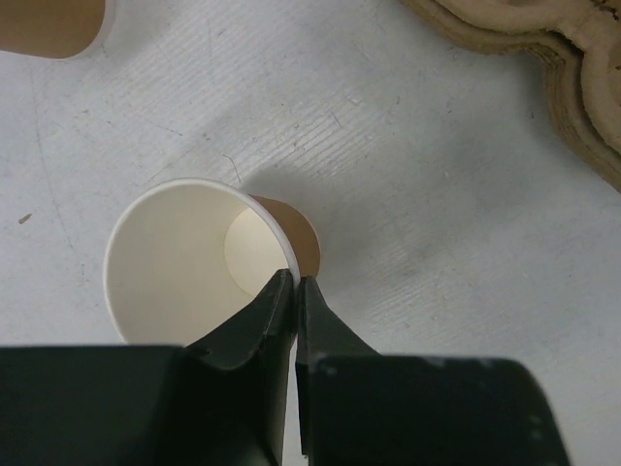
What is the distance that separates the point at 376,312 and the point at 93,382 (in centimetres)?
22.1

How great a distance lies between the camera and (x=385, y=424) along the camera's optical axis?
0.096ft

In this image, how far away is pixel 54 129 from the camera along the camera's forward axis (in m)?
0.244

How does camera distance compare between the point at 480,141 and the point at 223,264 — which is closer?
the point at 480,141

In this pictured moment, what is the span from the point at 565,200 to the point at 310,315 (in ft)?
0.610

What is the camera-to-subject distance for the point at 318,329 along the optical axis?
8.9cm

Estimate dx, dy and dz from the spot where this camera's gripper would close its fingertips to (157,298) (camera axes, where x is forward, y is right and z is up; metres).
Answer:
(0.032, -0.067, -0.012)

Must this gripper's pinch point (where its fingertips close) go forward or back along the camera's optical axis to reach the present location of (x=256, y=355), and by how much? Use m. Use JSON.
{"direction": "back", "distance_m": 0.079}

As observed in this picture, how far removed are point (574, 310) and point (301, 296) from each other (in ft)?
0.639

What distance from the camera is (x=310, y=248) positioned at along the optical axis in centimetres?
21.8

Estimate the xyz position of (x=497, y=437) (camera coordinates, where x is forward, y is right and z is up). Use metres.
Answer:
(0.029, 0.014, -0.015)

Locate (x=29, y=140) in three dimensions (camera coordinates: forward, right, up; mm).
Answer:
(248, -184, 64)

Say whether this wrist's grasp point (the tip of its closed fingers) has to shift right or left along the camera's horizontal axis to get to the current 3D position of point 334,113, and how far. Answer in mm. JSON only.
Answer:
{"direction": "right", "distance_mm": 20}

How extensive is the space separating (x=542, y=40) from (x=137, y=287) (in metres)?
0.197

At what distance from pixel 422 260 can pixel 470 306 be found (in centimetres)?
4.1

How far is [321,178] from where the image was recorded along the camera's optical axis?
0.227 metres

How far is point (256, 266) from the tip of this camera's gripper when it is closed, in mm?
86

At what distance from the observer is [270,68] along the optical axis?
21.8 centimetres

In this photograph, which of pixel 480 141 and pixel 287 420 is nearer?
pixel 287 420

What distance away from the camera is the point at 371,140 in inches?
8.61

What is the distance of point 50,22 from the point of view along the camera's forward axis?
185 mm

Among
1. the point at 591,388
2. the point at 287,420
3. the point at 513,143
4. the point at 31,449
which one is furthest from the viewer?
the point at 591,388

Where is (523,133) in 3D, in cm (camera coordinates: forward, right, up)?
(20.6, 11.7, 5.7)

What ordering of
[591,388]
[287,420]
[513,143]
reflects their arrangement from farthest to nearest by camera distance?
[591,388]
[513,143]
[287,420]

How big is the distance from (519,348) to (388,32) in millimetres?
200

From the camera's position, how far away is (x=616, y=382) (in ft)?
0.750
